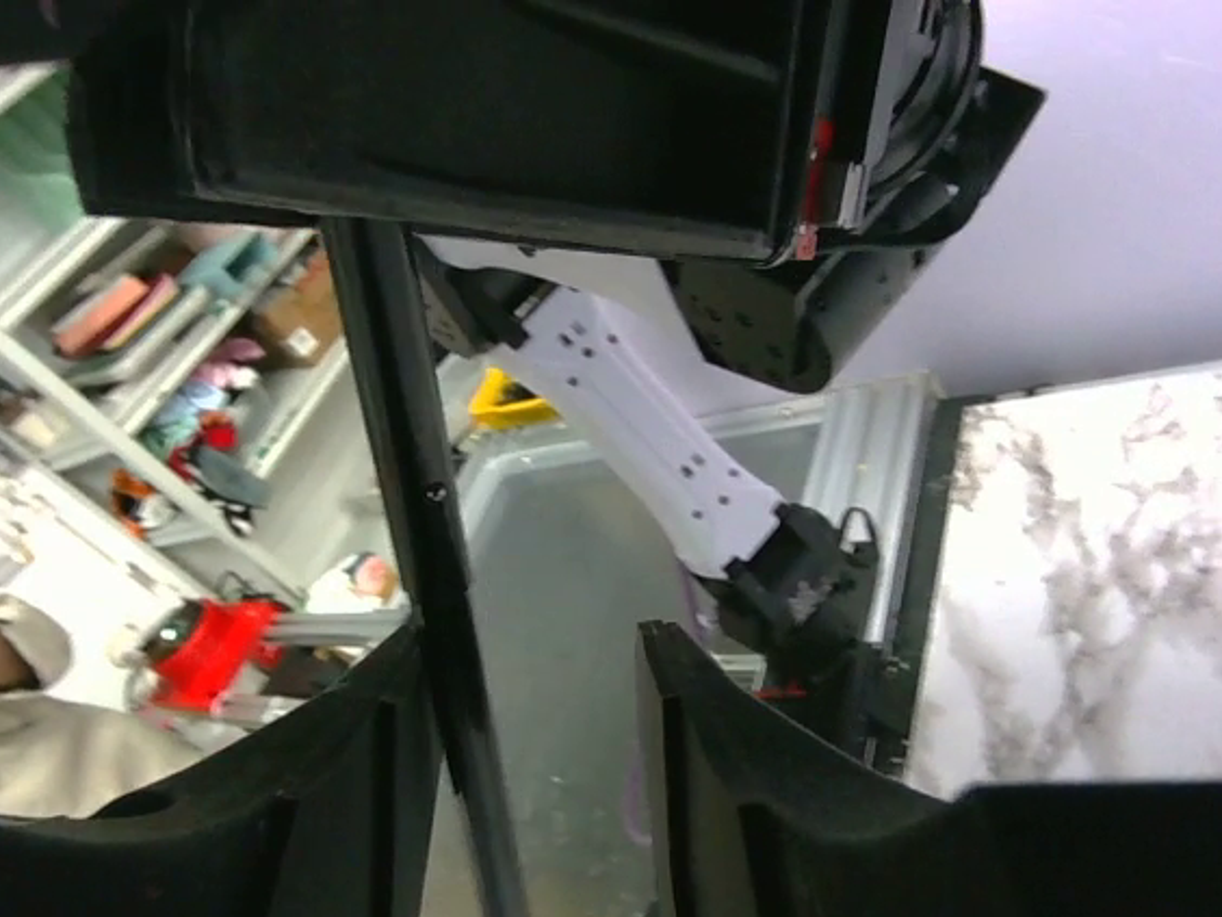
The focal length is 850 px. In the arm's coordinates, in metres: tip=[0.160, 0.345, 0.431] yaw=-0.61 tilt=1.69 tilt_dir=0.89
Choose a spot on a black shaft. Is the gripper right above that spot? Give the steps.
Black shaft: at (371, 261)
Where the gripper would land: below the image
Gap right in the image: about 0.022 m
Gap up in the image: about -0.008 m (measured in the arm's xy plane; from this camera angle, the point appears above the landing spot)
Image right, in the arm's axes = (cos(yaw), sin(yaw)) = (cos(-0.61), sin(-0.61)) = (0.820, -0.573)
Image up, in the arm's axes = (-sin(yaw), cos(yaw)) = (0.573, 0.820)
Move = gap right * image right + gap up * image up = 0.022 * (0.820, -0.573) + (-0.008) * (0.573, 0.820) = (0.013, -0.019) m
Target = tip + move = (0.160, 0.345) + (0.013, -0.019) = (0.173, 0.326) m
Length of the move = sqrt(0.013^2 + (-0.019)^2) = 0.023 m
Lined up (within 0.02 m)? 0.023 >= 0.02, so no
